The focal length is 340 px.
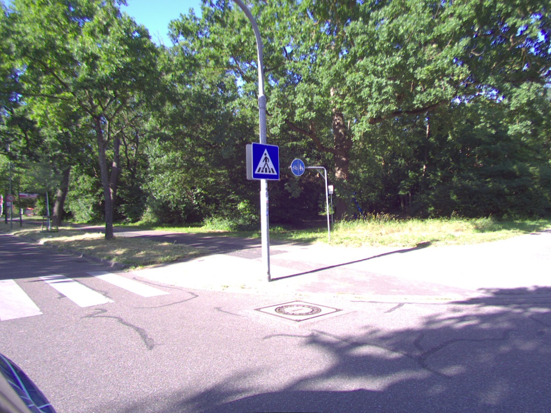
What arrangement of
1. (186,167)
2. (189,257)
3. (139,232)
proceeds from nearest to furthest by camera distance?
1. (189,257)
2. (186,167)
3. (139,232)

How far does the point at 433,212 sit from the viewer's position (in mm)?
25583

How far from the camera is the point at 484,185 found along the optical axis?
25329 mm

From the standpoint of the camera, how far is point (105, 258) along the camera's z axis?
11284mm

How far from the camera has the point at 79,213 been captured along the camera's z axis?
4087cm

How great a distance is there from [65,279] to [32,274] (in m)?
1.50

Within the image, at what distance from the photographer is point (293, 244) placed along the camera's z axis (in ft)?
44.4

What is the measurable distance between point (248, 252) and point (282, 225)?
409 inches

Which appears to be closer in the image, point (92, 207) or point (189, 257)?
point (189, 257)

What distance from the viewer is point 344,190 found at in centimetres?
2009

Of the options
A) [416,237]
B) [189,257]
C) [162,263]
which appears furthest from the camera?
[416,237]

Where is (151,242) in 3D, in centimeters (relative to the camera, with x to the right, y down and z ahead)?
(-559, 156, 1582)

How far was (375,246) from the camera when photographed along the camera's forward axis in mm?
11878

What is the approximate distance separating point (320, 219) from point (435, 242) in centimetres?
2730

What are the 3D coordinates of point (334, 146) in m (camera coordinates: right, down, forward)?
(3.86, -3.76, 22.10)

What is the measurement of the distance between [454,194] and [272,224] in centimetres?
1357

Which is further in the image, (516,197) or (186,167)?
(516,197)

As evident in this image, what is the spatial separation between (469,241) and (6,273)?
14.2m

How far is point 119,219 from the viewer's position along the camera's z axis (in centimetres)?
3878

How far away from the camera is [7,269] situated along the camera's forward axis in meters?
9.82

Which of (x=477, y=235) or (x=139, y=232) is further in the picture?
(x=139, y=232)

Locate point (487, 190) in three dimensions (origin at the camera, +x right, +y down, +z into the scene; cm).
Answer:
(1539, -114, 2439)

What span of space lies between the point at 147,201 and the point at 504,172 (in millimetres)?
30889
